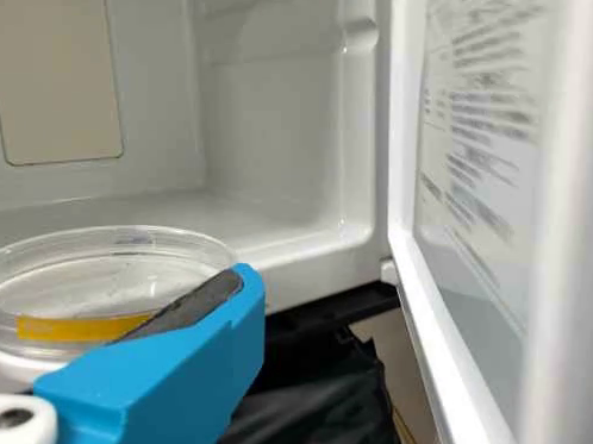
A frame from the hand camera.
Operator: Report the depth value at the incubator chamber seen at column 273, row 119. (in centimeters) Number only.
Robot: 43.5
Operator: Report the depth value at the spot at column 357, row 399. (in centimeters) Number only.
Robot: 33.7
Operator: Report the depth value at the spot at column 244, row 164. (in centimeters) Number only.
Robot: 47.7
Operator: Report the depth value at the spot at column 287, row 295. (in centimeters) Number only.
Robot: 33.5
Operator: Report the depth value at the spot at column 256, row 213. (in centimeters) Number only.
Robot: 45.2
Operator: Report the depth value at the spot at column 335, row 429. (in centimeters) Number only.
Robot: 32.4
